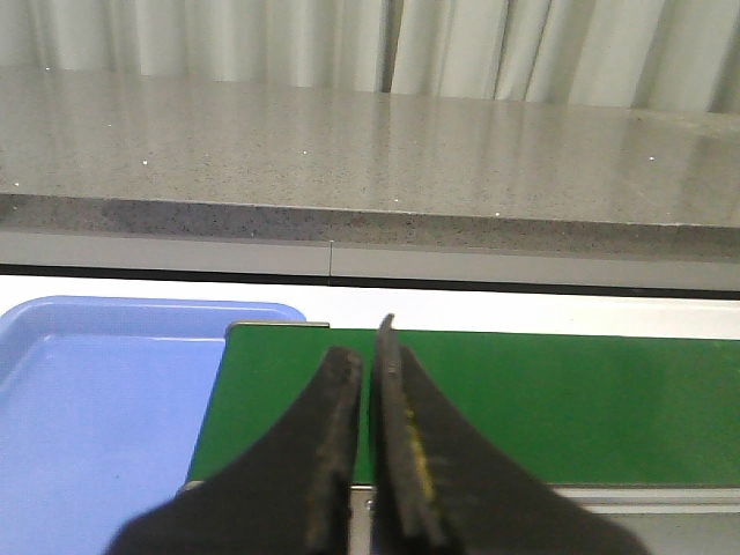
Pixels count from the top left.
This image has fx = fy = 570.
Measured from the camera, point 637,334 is 0.592 m away.
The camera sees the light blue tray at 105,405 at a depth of 0.445 m.
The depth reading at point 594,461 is 0.340 m.
